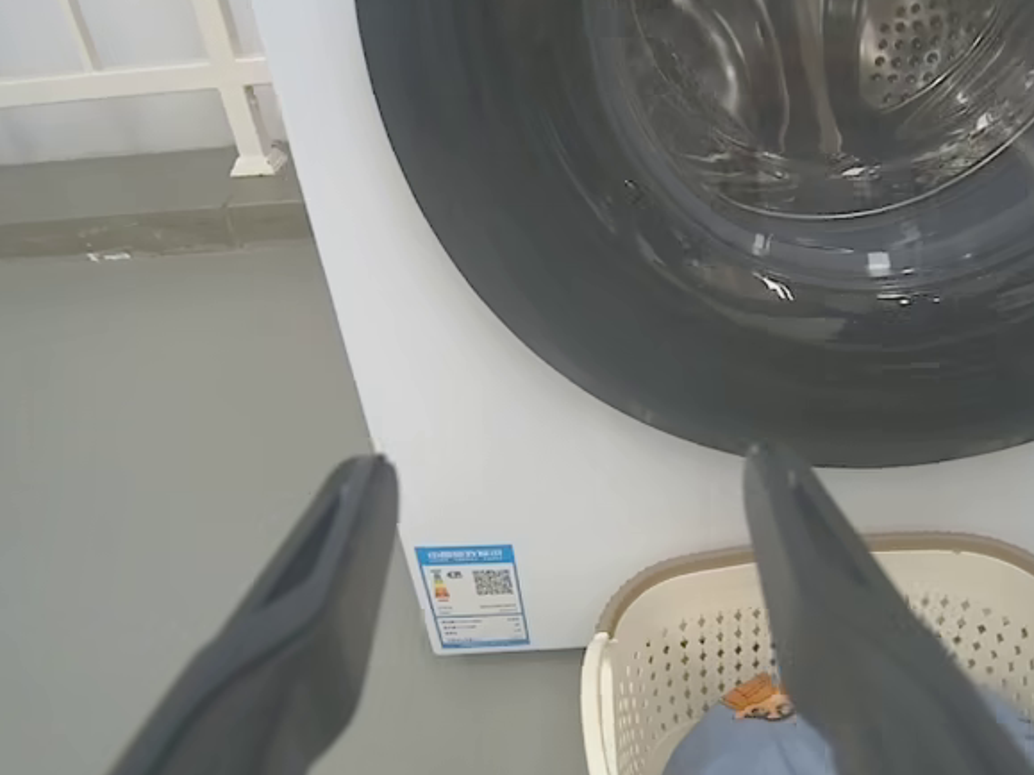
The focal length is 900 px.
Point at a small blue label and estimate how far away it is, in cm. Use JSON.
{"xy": [474, 593], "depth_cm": 61.3}
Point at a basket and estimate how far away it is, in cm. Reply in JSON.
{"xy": [679, 647], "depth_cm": 57.4}
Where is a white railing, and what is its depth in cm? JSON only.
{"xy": [218, 72], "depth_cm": 116.8}
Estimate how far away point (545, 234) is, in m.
0.428
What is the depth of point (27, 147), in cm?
128.1
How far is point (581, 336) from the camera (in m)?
0.451
